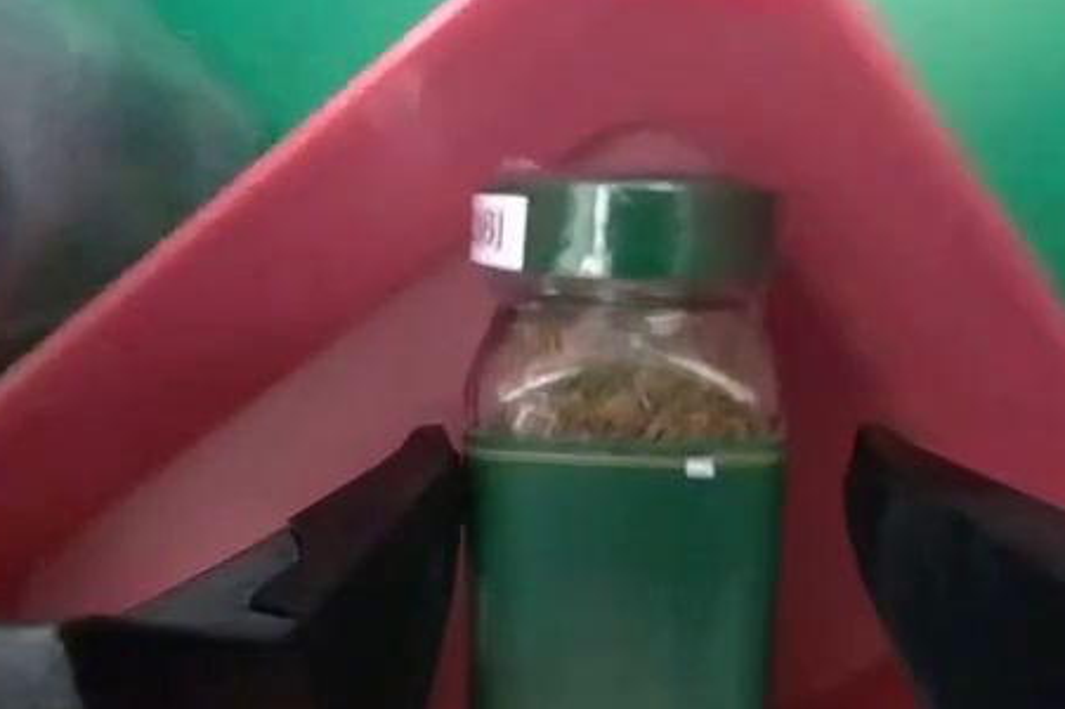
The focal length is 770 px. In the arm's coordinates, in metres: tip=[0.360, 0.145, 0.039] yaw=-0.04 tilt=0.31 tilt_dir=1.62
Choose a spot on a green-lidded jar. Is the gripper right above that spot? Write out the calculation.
Green-lidded jar: at (624, 469)
Where the gripper would land: (651, 466)
Offset right in the image ≈ -0.004 m
Offset up in the image ≈ 0.005 m
Image right, in the arm's axes = (cos(yaw), sin(yaw)) = (cos(-0.04), sin(-0.04)) = (0.999, -0.040)
Image up, in the arm's axes = (-sin(yaw), cos(yaw)) = (0.040, 0.999)
Move = offset right · image right + offset up · image up = -0.004 · (0.999, -0.040) + 0.005 · (0.040, 0.999) = (-0.004, 0.005) m
Goal = tip + move = (0.360, 0.145) + (-0.004, 0.005) = (0.356, 0.150) m
Distance to move = √((-0.004)² + 0.005²) = 0.006 m
Lined up (within 0.02 m)? 0.006 < 0.02, so yes
